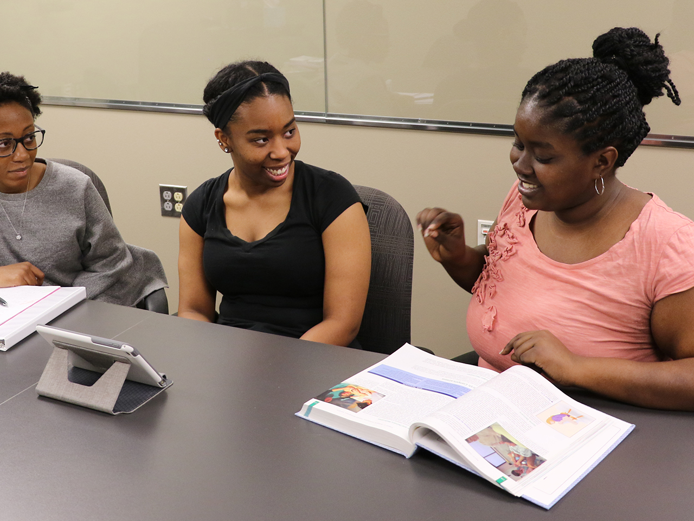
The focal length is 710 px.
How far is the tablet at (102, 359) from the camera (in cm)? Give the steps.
Opposite edges: (36, 327), (169, 381)
Actual size ≈ 26.0 cm
Apparent size = √((169 − 36)² + (381 − 327)²) = 144 px
Distance from the camera = focal length × actual size / apparent size = 710 × 26.0 / 144 = 128.2 cm
